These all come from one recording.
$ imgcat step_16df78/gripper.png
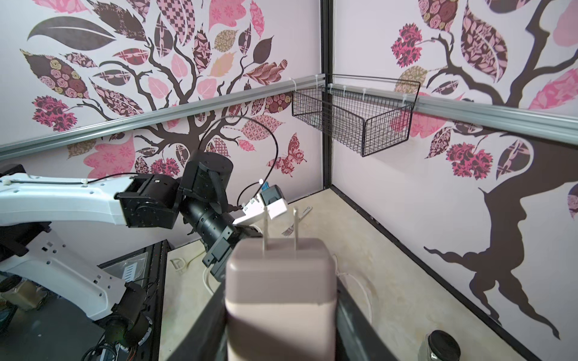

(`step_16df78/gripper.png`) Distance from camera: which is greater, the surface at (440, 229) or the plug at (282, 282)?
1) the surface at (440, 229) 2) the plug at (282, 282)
1
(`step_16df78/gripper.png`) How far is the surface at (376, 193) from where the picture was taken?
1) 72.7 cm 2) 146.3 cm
1
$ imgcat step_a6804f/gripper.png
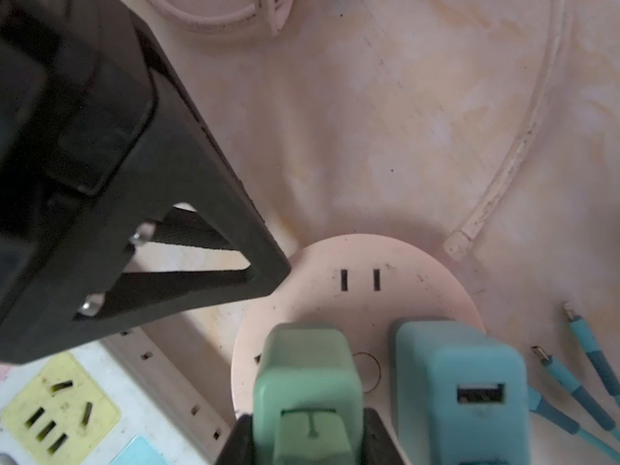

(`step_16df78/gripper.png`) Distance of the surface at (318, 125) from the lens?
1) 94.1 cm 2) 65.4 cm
2
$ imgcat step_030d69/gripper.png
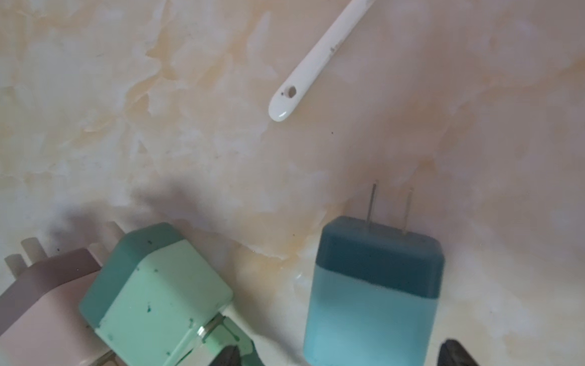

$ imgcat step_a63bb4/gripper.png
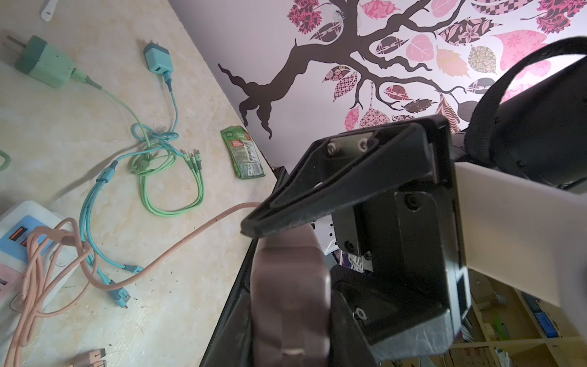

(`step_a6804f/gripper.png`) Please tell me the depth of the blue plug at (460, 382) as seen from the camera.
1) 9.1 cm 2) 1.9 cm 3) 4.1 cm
1
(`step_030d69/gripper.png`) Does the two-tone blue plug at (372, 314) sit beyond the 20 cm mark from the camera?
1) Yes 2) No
2
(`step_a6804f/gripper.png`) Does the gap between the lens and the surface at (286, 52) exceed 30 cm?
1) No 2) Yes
1
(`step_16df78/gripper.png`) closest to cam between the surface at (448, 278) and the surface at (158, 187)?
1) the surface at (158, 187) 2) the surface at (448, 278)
1
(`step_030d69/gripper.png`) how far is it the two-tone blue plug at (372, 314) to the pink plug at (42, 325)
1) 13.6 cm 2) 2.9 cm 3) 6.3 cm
1
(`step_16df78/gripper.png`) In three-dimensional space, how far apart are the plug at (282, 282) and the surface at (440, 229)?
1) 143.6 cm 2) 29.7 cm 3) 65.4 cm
3
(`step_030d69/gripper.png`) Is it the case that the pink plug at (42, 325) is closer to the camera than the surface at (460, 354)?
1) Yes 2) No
2
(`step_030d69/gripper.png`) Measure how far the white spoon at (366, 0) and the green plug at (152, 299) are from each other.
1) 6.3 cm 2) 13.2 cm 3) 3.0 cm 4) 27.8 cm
2
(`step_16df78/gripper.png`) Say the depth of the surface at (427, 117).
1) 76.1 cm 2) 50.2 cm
2
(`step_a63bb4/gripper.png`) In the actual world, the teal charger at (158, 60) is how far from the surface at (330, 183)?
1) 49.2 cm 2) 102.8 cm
1
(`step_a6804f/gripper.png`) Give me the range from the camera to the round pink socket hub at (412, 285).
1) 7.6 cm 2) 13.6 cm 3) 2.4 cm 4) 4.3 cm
2
